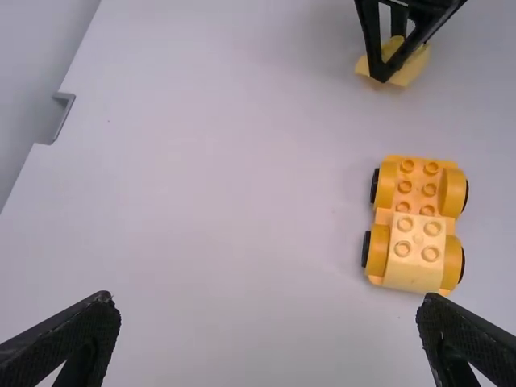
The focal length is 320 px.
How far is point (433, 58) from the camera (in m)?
0.269
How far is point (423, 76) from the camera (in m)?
0.267
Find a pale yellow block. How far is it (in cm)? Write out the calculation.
Pixel: (414, 269)
Edges: (411, 291), (422, 215)
Size in the image = √((422 - 411)² + (291 - 215)²) = 77 px
Actual size ≈ 4.9 cm
Distance from the camera = focal length · actual size / size in the image = 320 · 4.9 / 77 = 20.4 cm
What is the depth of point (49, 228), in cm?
31.5
